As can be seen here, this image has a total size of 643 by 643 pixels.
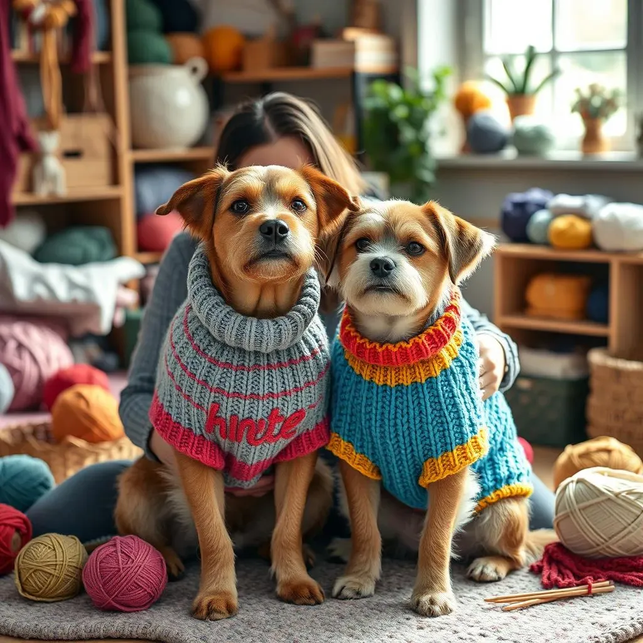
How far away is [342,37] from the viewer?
3723 millimetres

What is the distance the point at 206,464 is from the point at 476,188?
7.57 ft

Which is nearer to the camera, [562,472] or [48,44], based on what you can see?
[562,472]

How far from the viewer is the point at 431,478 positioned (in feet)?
5.39

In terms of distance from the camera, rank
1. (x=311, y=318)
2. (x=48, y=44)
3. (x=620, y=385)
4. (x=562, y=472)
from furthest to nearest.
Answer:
(x=48, y=44), (x=620, y=385), (x=562, y=472), (x=311, y=318)

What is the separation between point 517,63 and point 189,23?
53.3 inches

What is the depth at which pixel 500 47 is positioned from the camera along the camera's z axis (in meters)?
3.74

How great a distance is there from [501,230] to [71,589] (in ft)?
7.13

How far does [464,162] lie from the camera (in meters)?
3.65

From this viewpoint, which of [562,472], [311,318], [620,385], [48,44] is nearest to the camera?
[311,318]

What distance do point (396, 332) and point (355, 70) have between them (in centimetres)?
218

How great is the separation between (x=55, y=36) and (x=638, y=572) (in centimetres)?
279

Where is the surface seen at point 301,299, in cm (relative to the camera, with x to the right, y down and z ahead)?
(-3, -4, 165)

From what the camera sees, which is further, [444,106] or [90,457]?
[444,106]

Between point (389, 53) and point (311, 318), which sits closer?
point (311, 318)

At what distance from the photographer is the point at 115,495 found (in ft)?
6.69

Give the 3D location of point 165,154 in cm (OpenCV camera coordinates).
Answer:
(-62, -67, 396)

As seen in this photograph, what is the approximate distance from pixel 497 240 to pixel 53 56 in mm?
1693

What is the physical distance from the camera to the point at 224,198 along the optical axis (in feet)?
5.31

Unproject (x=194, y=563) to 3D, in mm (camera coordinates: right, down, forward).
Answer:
(-245, 470, 1920)

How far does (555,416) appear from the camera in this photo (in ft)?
10.1

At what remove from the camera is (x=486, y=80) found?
3791 millimetres

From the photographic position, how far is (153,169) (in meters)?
4.06
